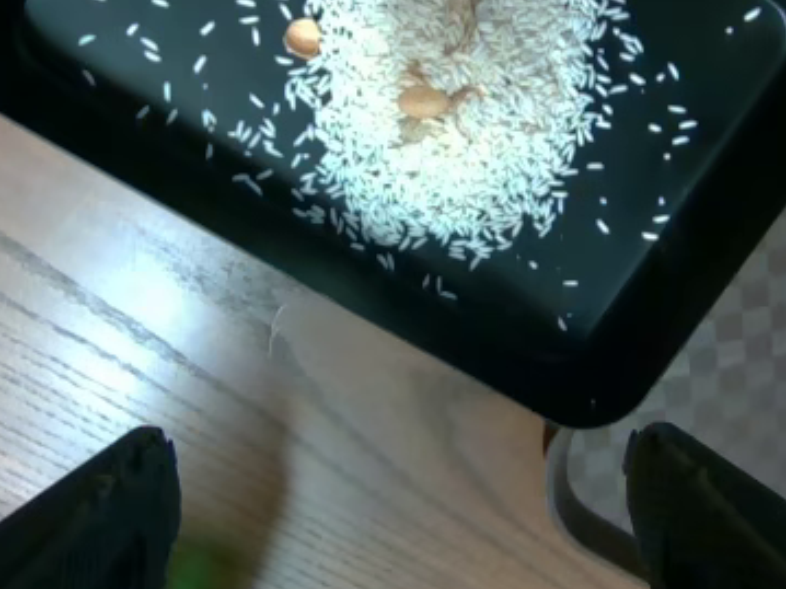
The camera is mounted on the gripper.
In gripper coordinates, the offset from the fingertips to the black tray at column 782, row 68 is 0.151 meters to the right, 0.001 meters up and 0.202 meters forward.
